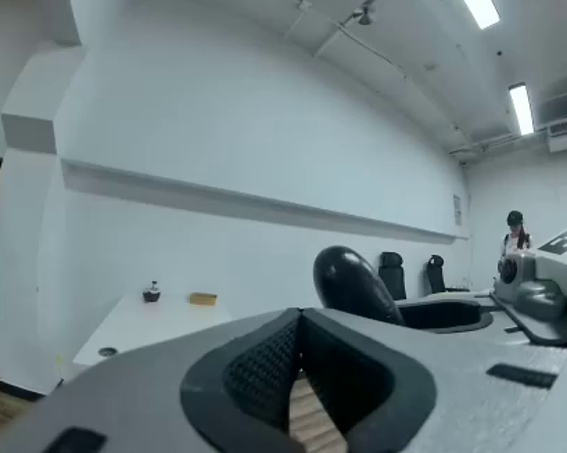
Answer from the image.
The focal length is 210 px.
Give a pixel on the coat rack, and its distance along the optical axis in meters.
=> This image doesn't seem to have a coat rack in it.
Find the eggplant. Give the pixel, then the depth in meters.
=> [350, 281], 0.13 m
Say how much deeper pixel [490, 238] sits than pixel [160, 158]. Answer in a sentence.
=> Pixel [490, 238] is 2.04 m farther back.
